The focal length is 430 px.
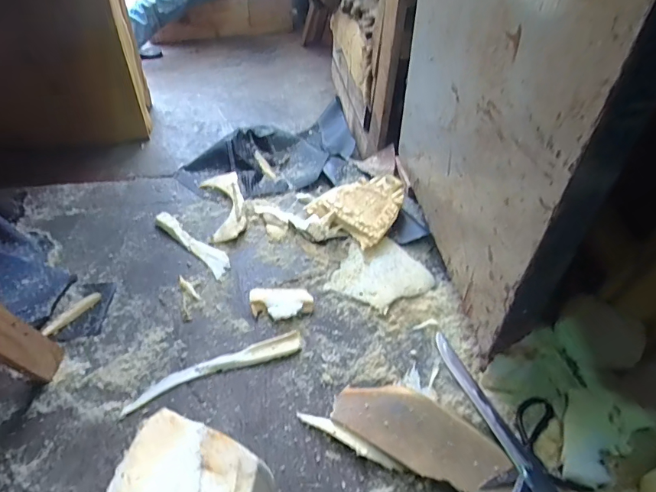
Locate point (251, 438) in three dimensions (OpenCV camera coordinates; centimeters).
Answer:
(-11.1, 28.2, 62.8)

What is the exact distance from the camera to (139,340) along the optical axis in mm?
736

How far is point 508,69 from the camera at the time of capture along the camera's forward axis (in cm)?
53.6

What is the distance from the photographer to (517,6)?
0.51 m

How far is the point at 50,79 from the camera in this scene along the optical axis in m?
1.21

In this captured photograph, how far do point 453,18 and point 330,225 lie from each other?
0.44m

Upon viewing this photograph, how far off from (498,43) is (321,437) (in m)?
0.59

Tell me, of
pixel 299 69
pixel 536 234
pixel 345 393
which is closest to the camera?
pixel 536 234

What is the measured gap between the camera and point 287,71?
5.781ft

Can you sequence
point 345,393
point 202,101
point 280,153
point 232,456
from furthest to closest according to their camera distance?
point 202,101
point 280,153
point 345,393
point 232,456

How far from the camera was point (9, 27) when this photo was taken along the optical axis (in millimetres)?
1127

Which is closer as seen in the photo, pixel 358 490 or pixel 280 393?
pixel 358 490

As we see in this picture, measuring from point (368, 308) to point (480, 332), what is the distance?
0.662ft

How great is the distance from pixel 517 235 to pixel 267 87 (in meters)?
1.38

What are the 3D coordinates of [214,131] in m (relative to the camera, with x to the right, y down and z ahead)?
(-0.385, -0.390, 1.455)

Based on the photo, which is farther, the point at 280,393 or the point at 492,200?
the point at 280,393

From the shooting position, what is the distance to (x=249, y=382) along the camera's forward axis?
688 millimetres

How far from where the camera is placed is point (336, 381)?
2.275 ft

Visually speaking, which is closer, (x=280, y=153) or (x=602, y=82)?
(x=602, y=82)

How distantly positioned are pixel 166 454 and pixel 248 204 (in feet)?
2.03

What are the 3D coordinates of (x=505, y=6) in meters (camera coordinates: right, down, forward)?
(0.219, -0.296, 0.529)

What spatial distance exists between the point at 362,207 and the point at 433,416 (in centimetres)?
44.8

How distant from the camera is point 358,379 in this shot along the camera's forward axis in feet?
2.28
